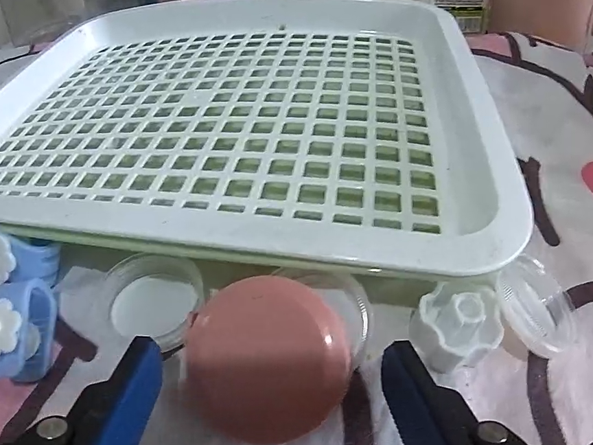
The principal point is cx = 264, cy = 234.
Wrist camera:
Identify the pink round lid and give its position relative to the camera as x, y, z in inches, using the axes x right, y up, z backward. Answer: (0.0, -1.4, -4.3)
